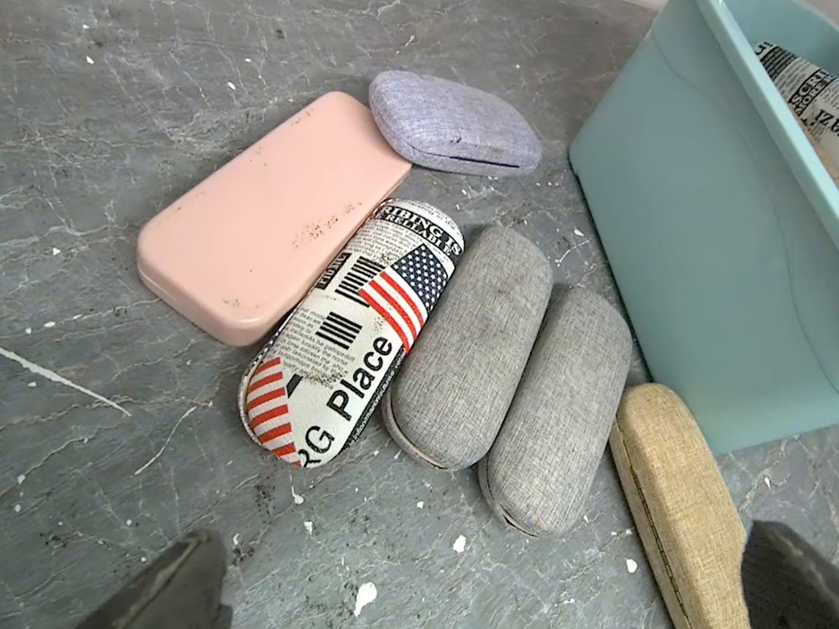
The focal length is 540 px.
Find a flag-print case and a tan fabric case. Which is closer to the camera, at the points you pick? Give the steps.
Flag-print case: at (355, 338), depth ≈ 26.2 cm
Tan fabric case: at (680, 527), depth ≈ 30.5 cm
Depths: 26.2 < 30.5
Closer: flag-print case
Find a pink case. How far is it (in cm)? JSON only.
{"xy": [262, 229], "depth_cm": 27.2}
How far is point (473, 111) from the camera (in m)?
0.37
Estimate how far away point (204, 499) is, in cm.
23.2
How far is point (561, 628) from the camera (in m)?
0.28
